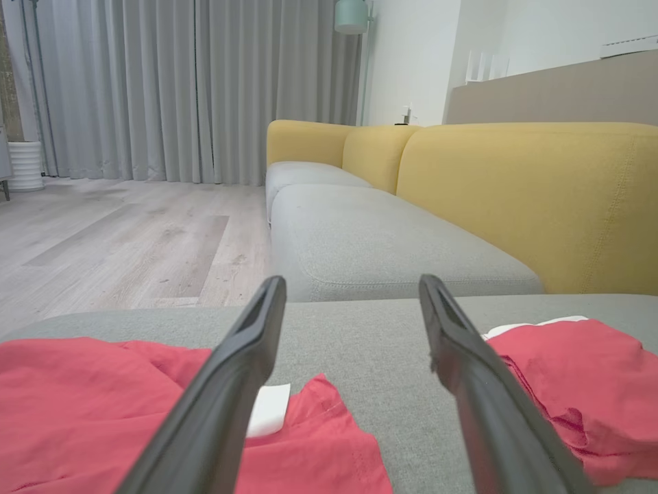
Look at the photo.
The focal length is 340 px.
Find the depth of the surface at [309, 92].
Estimated at 136.5 in.

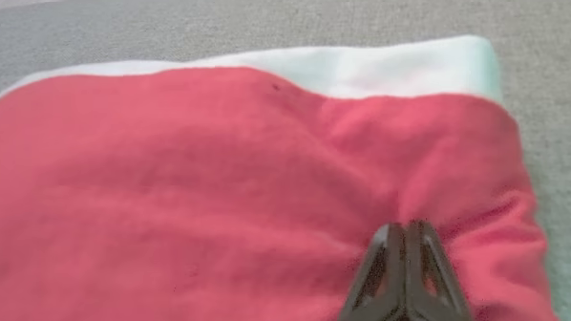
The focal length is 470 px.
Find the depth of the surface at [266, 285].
Estimated at 3.4 in.

